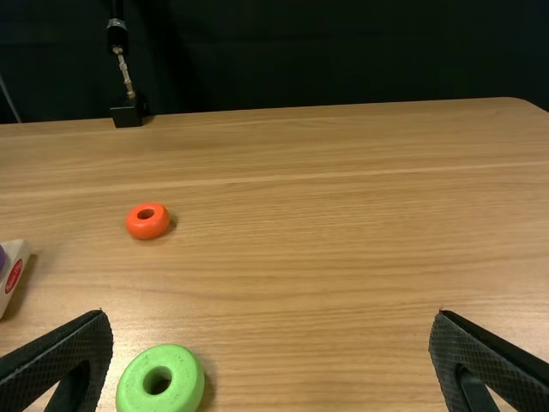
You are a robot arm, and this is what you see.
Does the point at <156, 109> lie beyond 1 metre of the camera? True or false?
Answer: False.
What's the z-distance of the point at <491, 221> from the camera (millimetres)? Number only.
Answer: 335
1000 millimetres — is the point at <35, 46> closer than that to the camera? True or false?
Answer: True.
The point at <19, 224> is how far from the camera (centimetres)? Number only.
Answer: 36.8
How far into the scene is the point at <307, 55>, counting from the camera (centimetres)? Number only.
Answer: 64.6
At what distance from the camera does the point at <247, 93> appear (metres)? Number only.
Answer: 0.692
